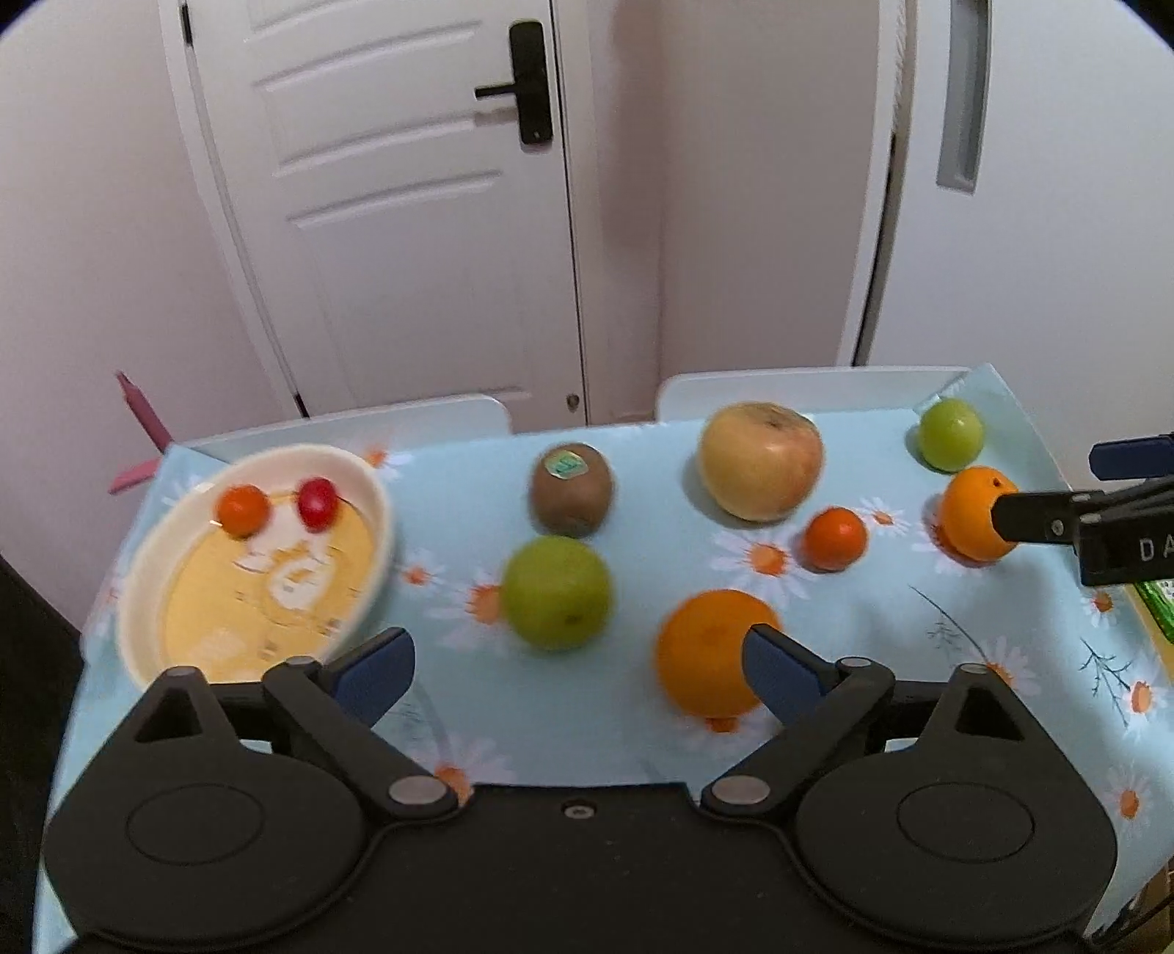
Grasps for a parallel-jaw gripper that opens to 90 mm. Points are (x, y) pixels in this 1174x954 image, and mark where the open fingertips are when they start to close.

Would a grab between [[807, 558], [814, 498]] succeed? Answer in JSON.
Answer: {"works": false, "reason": "blocked"}

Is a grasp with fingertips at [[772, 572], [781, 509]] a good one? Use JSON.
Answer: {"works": false, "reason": "misses"}

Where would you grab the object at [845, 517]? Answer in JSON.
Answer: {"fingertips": [[775, 561], [881, 543]]}

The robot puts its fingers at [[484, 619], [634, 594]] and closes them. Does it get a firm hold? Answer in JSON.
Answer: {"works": true}

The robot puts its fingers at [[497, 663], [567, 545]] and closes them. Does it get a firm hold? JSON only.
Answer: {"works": true}

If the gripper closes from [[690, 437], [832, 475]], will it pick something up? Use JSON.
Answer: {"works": true}

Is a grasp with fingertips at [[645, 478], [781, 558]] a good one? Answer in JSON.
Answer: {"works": false, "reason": "misses"}

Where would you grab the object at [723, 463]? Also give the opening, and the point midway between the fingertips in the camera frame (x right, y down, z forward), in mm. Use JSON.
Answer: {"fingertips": [[693, 440], [825, 491]], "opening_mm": 86, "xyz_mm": [104, -25, 308]}

